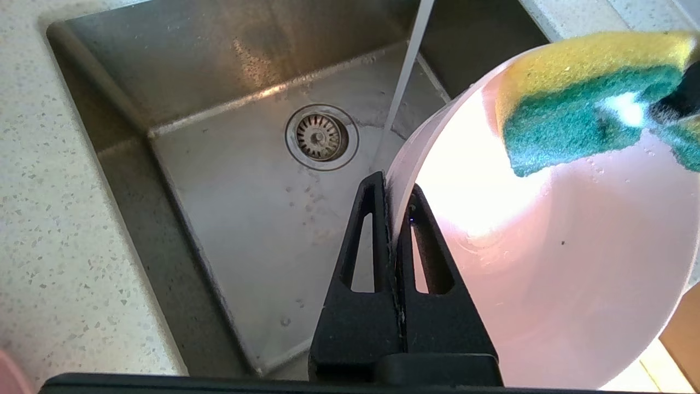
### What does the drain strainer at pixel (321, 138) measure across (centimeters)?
11

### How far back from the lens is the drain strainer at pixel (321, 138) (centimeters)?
56

